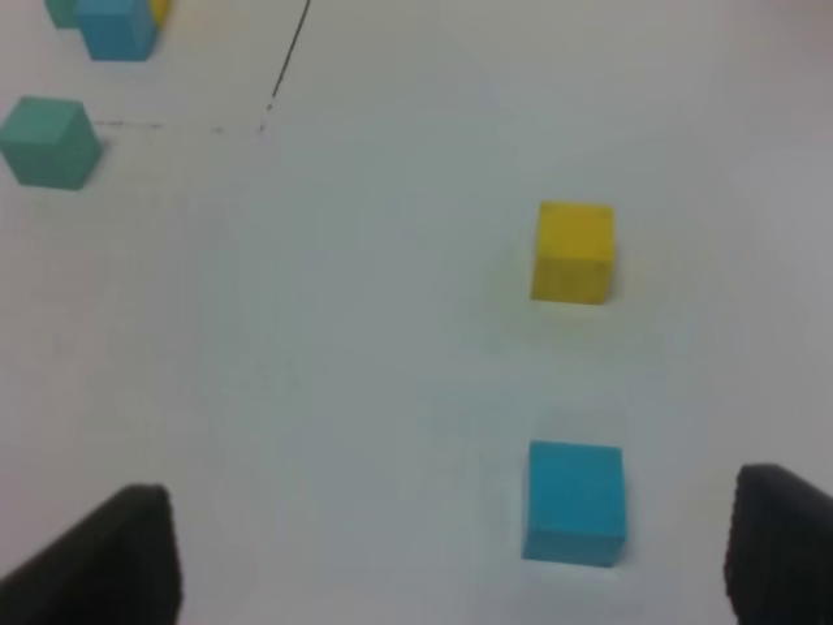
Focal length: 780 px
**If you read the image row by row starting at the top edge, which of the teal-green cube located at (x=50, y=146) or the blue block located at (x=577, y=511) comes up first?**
the teal-green cube

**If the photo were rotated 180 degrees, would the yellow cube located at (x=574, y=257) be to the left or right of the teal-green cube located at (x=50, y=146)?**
left

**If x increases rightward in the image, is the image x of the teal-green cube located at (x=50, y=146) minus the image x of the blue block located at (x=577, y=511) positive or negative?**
negative

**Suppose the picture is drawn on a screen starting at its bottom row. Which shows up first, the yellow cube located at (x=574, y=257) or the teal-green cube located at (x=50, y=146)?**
the yellow cube

